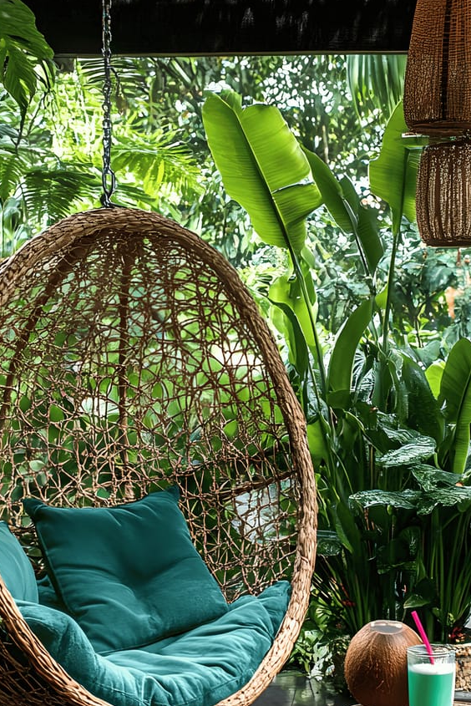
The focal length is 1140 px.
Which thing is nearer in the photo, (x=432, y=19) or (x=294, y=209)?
(x=432, y=19)

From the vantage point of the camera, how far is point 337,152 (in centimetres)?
774

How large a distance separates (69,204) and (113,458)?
797 mm

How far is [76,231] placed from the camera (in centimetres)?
265

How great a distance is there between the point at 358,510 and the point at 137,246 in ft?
4.04

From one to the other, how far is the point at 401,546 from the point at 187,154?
2.16 metres

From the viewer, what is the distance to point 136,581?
3.13 metres

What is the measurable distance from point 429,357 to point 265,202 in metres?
0.91

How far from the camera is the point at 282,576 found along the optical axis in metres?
3.33

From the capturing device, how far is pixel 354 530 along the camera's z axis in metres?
3.82

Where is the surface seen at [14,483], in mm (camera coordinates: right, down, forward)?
(-632, 373, 3242)

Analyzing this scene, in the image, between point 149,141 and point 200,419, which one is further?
point 149,141

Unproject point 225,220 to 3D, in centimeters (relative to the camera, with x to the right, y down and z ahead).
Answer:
(-6, -79, 684)

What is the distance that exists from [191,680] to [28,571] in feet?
2.03

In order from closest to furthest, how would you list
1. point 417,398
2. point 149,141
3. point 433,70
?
point 433,70
point 417,398
point 149,141

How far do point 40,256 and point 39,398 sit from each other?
3.64 feet

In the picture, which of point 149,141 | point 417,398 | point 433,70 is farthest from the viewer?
point 149,141

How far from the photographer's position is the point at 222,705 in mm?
2468

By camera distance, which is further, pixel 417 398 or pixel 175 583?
pixel 417 398

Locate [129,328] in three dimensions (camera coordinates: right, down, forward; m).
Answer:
(-0.33, -0.08, 3.61)

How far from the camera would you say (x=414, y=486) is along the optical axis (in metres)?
3.93

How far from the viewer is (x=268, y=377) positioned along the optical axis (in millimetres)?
3060

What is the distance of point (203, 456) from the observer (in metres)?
3.48
